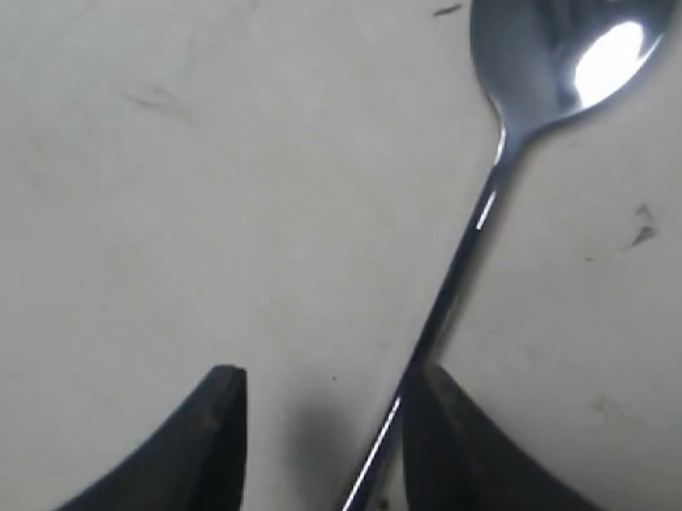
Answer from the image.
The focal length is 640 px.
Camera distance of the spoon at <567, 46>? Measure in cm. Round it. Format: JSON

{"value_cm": 12}

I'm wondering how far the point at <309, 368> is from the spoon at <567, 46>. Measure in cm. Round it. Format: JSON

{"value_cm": 8}

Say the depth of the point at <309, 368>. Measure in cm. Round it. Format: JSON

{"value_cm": 13}

